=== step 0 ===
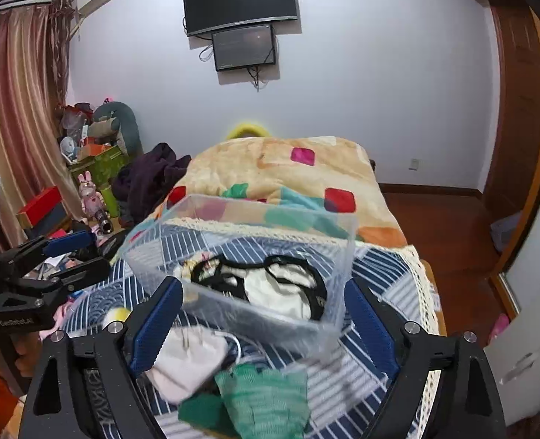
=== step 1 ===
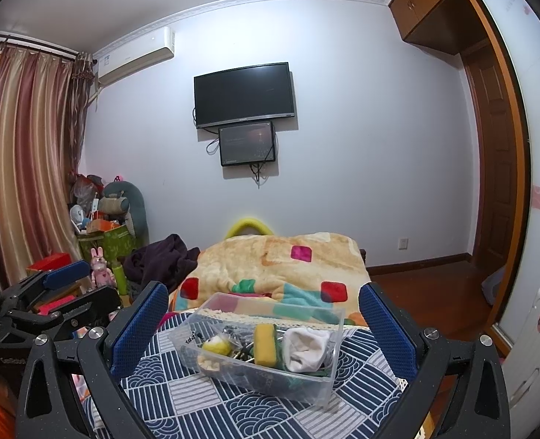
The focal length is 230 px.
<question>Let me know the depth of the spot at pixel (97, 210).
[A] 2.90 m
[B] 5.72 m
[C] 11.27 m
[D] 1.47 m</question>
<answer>D</answer>
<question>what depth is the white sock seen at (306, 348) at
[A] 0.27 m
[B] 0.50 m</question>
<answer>A</answer>
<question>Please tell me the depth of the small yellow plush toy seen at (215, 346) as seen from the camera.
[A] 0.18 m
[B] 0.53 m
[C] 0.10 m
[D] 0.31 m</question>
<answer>D</answer>
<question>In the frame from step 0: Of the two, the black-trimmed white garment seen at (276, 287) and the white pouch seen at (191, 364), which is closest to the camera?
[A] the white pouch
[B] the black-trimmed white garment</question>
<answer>A</answer>
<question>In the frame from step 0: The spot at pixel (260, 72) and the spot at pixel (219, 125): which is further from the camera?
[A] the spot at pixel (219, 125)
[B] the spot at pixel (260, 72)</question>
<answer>A</answer>
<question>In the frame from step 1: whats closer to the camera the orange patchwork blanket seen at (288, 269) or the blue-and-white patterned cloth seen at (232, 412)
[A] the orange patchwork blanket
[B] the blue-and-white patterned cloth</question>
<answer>B</answer>
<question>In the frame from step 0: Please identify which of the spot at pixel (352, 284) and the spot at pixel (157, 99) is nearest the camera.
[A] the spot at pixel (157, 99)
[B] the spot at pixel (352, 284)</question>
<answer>B</answer>
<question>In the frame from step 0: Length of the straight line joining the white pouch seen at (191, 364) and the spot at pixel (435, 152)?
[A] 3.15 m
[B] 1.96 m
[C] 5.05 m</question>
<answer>B</answer>
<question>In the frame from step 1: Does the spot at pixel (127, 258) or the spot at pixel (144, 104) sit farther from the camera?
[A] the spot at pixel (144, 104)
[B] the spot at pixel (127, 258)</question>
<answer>A</answer>
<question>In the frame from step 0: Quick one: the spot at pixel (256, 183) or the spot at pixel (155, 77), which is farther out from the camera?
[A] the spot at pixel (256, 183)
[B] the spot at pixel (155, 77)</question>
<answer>B</answer>
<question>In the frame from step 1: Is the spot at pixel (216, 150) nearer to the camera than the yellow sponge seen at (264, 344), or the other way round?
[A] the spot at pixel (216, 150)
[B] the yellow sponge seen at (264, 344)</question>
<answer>B</answer>
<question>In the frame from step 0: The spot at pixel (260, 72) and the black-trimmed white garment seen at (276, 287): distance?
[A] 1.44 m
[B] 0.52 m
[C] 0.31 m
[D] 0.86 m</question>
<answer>A</answer>
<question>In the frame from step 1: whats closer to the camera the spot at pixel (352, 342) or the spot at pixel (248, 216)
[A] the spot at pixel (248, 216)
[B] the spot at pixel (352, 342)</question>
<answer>B</answer>
